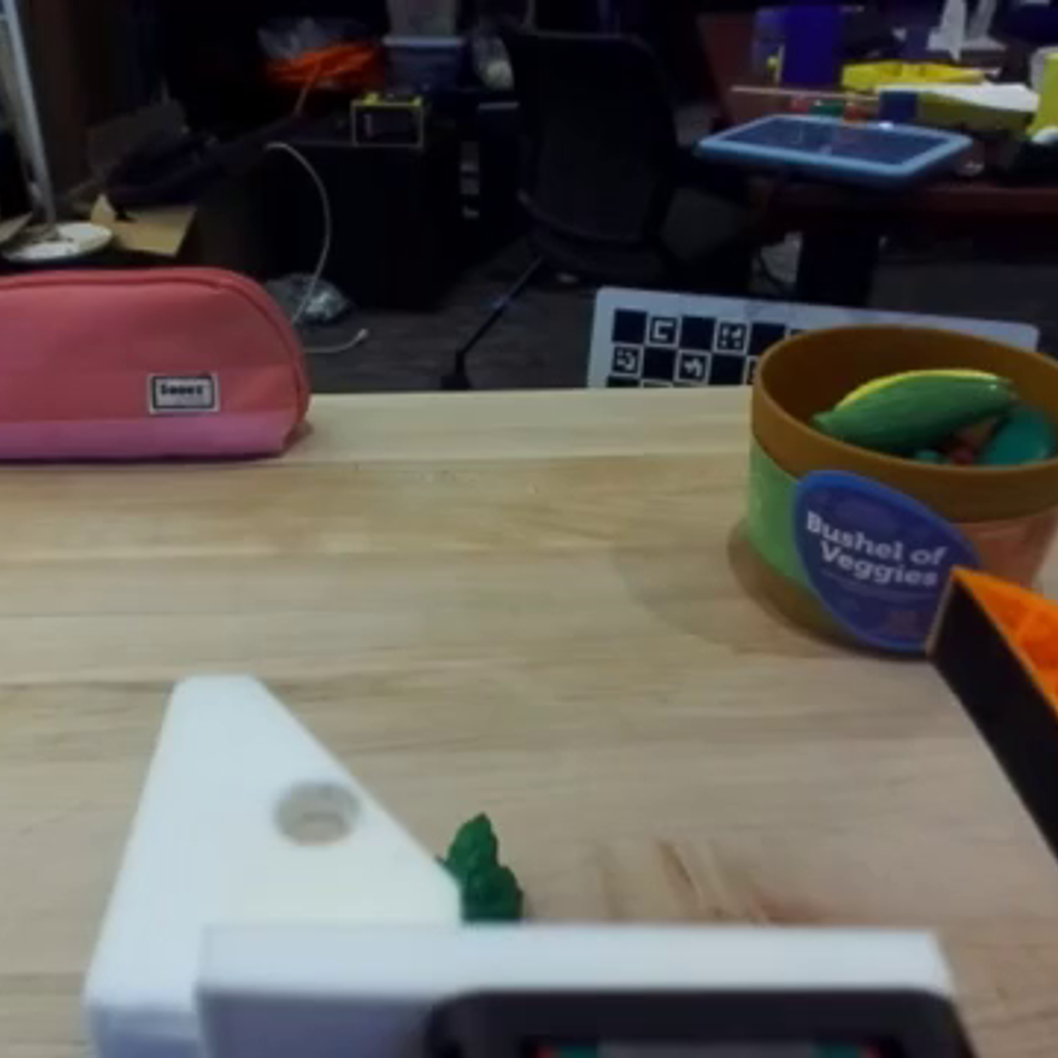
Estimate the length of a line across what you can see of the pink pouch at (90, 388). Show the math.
True size ≈ 10.1 cm
Edge pixels: (89, 272), (91, 457)
Size in pixels = √((91 - 89)² + (457 - 272)²) = 185 px
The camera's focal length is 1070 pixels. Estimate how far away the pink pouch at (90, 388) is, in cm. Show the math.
Distance from the camera = focal length · true size / size in pixels = 1070 · 10.1 / 185 = 58.4 cm
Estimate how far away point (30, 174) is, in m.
3.36
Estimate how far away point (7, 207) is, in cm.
316.9
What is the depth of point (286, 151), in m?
3.10
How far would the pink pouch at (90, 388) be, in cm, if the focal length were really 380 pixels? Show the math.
Distance from the camera = focal length · true size / size in pixels = 380 · 10.1 / 185 = 20.7 cm
